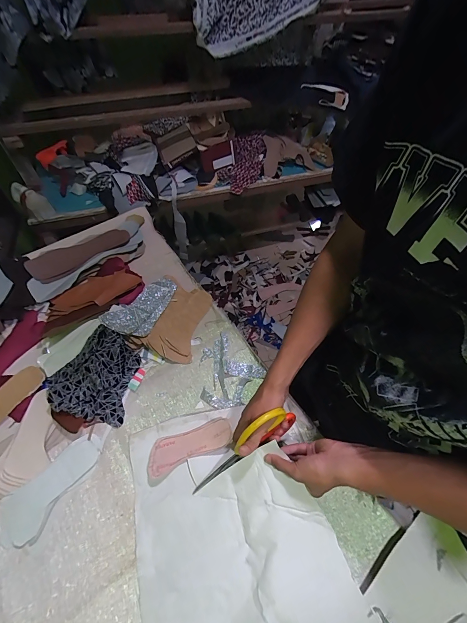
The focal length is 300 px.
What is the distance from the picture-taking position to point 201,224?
1611 millimetres

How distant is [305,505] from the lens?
47.1 centimetres

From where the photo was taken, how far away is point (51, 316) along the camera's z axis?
687 mm

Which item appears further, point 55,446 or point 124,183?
point 124,183

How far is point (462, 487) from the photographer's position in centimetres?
31.0

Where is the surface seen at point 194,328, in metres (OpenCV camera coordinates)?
(-0.093, 0.040, 0.711)

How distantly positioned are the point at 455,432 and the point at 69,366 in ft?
2.09

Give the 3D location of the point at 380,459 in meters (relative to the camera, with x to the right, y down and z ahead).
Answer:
(0.190, 0.191, 0.387)

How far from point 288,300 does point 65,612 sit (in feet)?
4.70

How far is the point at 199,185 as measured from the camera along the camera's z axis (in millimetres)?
1184

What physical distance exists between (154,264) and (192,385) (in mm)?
363

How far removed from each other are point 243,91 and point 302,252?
92.5cm

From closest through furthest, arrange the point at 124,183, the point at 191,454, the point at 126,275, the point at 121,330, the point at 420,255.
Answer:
the point at 420,255, the point at 191,454, the point at 121,330, the point at 126,275, the point at 124,183

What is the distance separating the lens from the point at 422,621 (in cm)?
43.1

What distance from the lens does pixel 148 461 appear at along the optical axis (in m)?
0.55

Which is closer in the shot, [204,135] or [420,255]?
[420,255]

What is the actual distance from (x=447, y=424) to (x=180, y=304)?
568 mm

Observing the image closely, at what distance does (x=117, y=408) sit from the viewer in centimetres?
59.9

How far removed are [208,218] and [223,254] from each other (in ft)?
0.92

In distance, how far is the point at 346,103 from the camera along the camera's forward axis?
1.07m

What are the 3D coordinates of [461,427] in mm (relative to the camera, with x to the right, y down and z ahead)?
(189, 97, 248)

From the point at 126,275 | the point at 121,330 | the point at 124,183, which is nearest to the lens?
the point at 121,330
